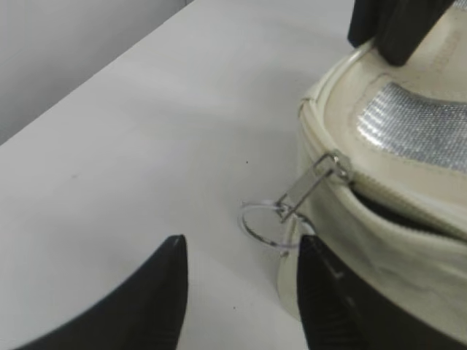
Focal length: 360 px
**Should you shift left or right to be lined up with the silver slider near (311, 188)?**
Right.

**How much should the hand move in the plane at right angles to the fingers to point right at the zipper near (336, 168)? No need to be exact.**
Right: 30 mm, up: 34 mm.

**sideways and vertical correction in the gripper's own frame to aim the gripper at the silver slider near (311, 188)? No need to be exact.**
Right: 25 mm, up: 21 mm.

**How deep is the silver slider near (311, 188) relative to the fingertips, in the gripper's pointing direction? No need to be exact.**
18 mm.

